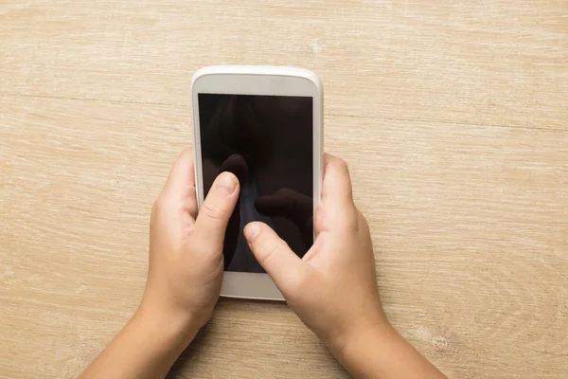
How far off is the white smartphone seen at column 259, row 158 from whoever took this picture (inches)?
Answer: 19.4 in
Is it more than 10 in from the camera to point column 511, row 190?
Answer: yes
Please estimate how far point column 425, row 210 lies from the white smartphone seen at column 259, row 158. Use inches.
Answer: 4.6 in
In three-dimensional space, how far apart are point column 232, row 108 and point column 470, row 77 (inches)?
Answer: 6.3 in
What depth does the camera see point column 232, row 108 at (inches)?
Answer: 19.0 in
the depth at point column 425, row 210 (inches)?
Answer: 21.2 in
